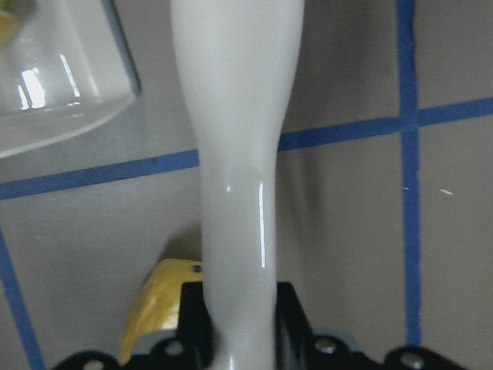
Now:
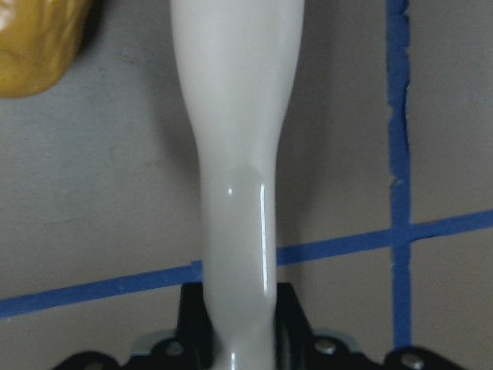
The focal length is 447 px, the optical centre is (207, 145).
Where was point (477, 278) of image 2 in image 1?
out of view
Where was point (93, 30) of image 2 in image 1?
hidden
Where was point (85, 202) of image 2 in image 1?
out of view
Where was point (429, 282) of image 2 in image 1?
out of view
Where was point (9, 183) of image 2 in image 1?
out of view
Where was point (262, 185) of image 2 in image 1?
moved
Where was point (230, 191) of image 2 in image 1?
moved
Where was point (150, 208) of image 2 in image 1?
out of view
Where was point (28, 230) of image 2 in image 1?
out of view
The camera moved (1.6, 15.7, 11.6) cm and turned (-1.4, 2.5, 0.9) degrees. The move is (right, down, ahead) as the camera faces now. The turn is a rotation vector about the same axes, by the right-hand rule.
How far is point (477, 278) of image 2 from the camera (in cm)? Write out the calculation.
Same point in image 1: out of view, so can't triangulate
Depth by eye ~ 22.8 cm
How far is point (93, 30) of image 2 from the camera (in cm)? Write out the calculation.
Same point in image 1: hidden, so can't triangulate
Depth by eye ~ 17.4 cm
